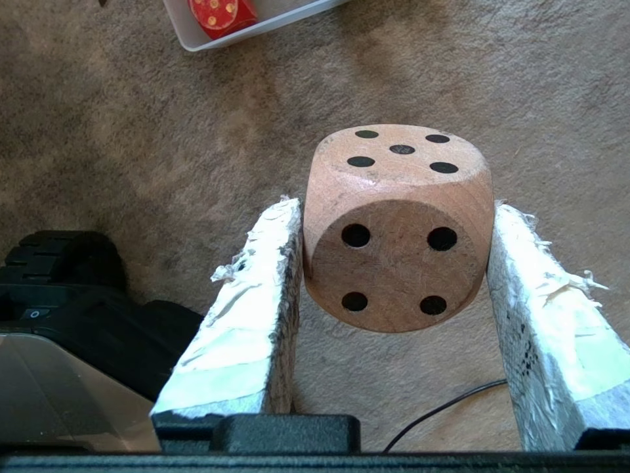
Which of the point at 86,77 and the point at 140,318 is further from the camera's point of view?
the point at 86,77

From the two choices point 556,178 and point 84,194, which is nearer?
point 556,178

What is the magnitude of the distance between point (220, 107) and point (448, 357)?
425 millimetres

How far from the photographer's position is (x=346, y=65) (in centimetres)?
46.2

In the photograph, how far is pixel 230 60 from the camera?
1.561ft

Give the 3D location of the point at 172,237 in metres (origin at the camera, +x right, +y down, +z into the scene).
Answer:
(-0.177, 0.002, 0.544)

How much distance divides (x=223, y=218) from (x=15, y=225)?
0.264 m

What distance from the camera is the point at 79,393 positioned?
0.308 metres

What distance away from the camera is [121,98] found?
1.645 feet

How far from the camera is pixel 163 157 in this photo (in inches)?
20.33

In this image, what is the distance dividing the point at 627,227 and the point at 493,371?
250mm

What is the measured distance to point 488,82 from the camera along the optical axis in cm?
45.0

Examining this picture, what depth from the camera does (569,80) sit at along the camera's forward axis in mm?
440

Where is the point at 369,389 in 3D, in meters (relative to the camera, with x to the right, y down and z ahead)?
(0.076, 0.212, 0.575)

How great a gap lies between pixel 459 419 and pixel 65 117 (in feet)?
2.077

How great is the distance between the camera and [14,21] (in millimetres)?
491

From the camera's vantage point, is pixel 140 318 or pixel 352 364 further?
pixel 352 364
